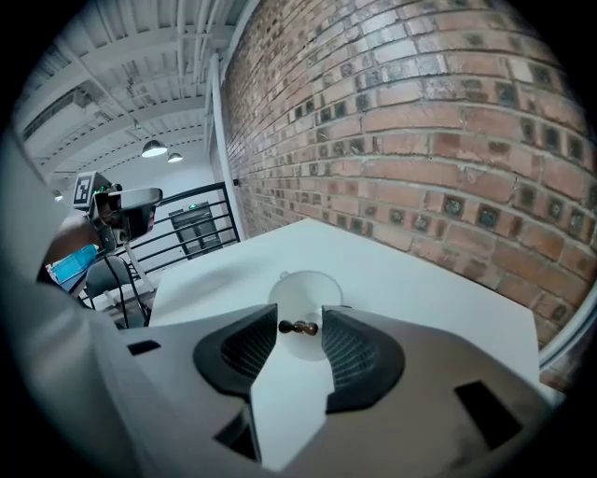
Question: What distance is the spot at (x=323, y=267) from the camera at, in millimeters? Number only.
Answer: 324

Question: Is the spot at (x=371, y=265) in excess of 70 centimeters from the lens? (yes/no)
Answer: No.

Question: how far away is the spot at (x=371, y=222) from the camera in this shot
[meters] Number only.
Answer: 0.393

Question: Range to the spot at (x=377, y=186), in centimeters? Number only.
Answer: 34.0

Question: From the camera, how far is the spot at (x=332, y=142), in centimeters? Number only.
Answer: 40.2

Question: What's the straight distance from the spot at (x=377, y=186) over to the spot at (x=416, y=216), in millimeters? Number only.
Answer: 128

